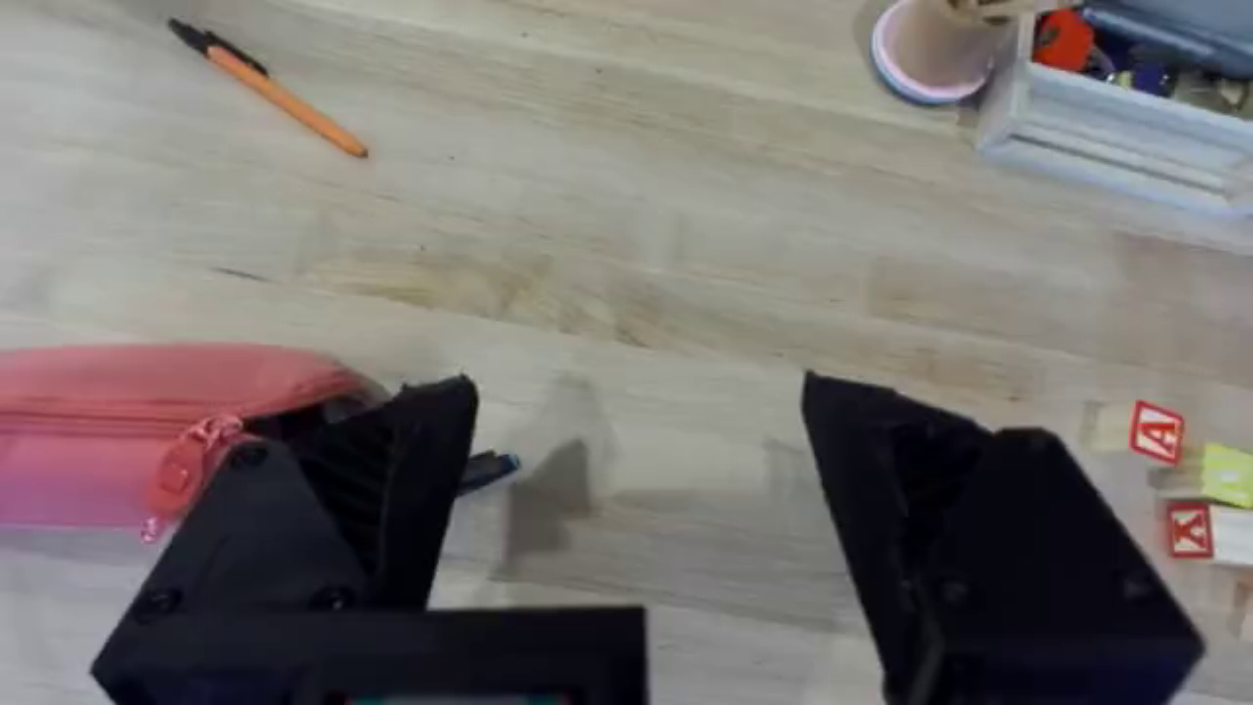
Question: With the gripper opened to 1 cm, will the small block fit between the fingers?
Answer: no

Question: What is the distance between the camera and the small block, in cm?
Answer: around 39.5 cm

